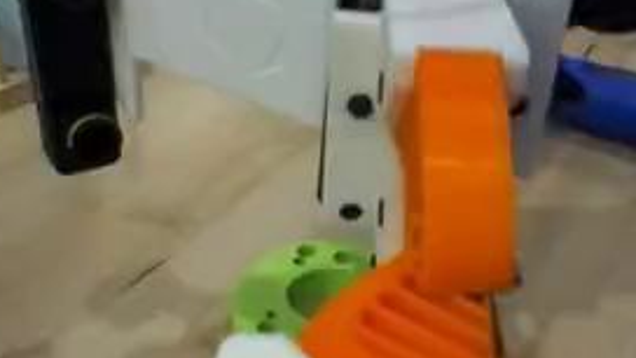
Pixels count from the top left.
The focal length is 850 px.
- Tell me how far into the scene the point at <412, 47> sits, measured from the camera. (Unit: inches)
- 7.5 in
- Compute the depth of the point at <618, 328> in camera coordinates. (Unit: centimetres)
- 40.3 cm
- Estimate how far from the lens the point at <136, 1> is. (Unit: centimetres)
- 30.2 cm
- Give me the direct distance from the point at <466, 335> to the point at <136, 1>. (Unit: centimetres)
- 19.1 cm
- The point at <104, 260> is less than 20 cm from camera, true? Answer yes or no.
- no
